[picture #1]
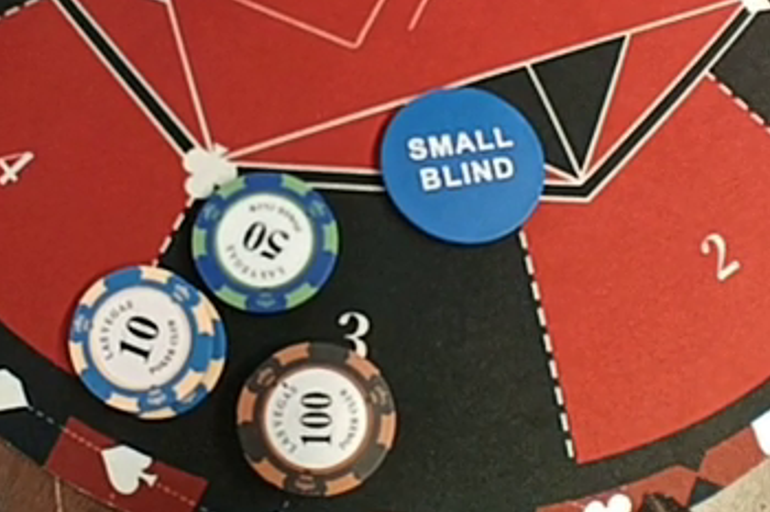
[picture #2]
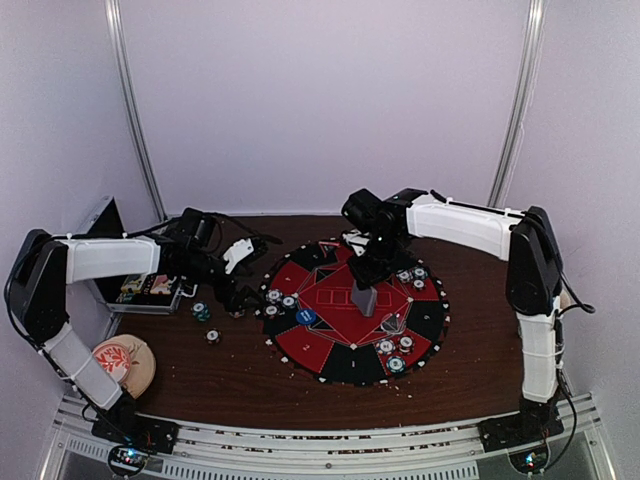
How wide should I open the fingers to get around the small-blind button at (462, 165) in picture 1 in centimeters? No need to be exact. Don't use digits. Five centimetres
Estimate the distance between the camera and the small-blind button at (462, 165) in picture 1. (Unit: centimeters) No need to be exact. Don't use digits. Twenty-one centimetres
